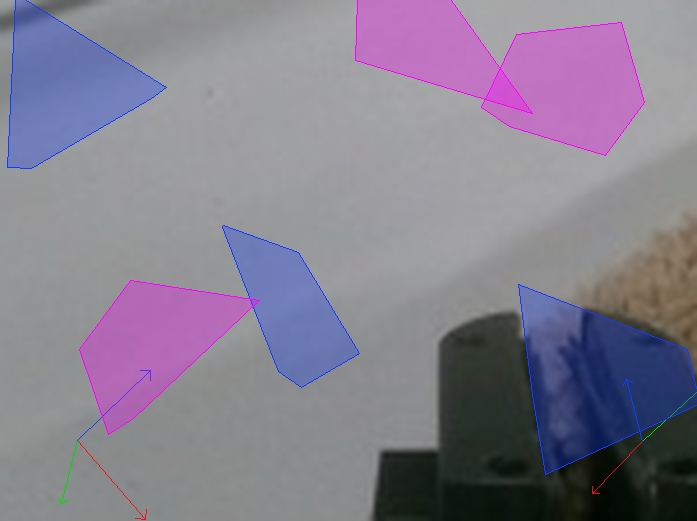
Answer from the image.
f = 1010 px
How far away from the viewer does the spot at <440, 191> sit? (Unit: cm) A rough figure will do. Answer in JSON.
{"estimate_cm": 15}
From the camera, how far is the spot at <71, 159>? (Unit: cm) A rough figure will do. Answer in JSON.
{"estimate_cm": 14}
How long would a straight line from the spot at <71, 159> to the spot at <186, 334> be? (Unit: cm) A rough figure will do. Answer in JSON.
{"estimate_cm": 3}
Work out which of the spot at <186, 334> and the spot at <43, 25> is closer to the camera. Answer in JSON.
{"estimate": "spot at <186, 334>"}
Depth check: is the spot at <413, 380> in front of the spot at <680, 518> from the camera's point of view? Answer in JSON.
{"estimate": false}
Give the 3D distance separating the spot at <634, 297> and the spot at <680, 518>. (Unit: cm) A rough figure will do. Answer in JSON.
{"estimate_cm": 5}
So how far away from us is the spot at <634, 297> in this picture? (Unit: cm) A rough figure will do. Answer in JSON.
{"estimate_cm": 12}
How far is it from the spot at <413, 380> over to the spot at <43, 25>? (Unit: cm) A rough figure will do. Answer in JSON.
{"estimate_cm": 8}
